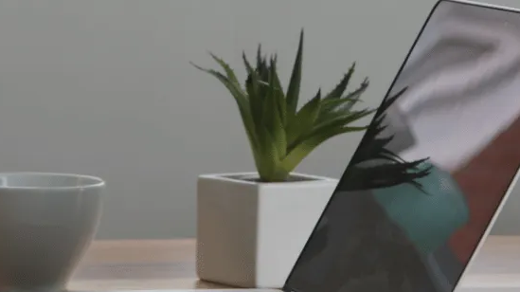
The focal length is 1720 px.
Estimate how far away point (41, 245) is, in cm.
112.7
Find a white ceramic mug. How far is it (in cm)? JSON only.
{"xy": [23, 226], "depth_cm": 112.1}
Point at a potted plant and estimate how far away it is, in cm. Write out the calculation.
Pixel: (274, 191)
Opposite edges: (234, 283), (302, 31)
Span in pixels = √((302 - 234)² + (283 - 31)²) = 261 px
Real span ≈ 18.3 cm
Distance from the camera = focal length · real span / span in pixels = 1720 · 18.3 / 261 = 120.6 cm
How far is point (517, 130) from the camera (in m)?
0.984
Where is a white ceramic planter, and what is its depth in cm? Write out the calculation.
Pixel: (255, 226)
Opposite edges: (197, 259), (336, 181)
Span in pixels = √((336 - 197)² + (259 - 181)²) = 159 px
Real span ≈ 11.1 cm
Distance from the camera = focal length · real span / span in pixels = 1720 · 11.1 / 159 = 120.1 cm
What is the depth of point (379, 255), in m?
1.057
